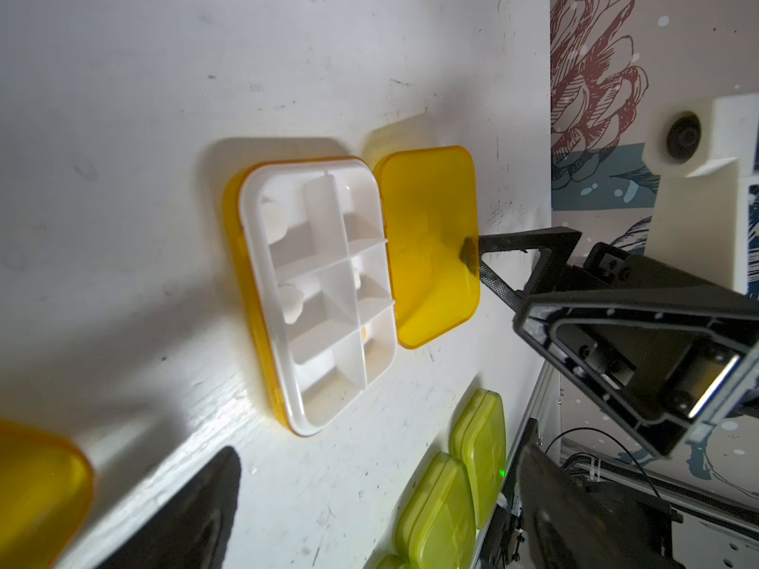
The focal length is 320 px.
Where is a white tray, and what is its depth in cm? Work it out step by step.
Position in the image: (348, 348)
Edges: (301, 163), (349, 403)
Apparent size = √((349 - 301)² + (403 - 163)²) = 245 px
Actual size ≈ 9.8 cm
Depth = focal length · actual size / apparent size = 320 · 9.8 / 245 = 12.8 cm
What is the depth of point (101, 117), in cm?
7.9
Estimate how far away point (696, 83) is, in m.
0.38
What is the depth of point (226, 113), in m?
0.10
